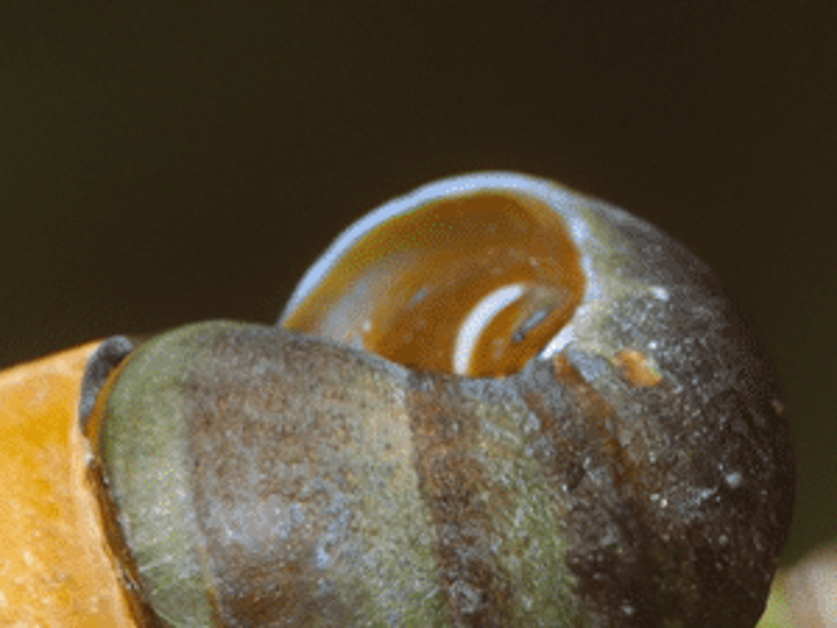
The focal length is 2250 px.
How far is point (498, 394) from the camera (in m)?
0.062
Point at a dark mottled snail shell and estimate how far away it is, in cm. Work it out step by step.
Pixel: (453, 501)
Edges: (152, 612), (771, 383)
Apparent span = √((771 - 152)² + (612 - 383)²) = 660 px
Real span ≈ 1.8 cm
Distance from the camera = focal length · real span / apparent span = 2250 · 1.8 / 660 = 6.1 cm
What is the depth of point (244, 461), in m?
0.060
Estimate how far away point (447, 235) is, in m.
0.070
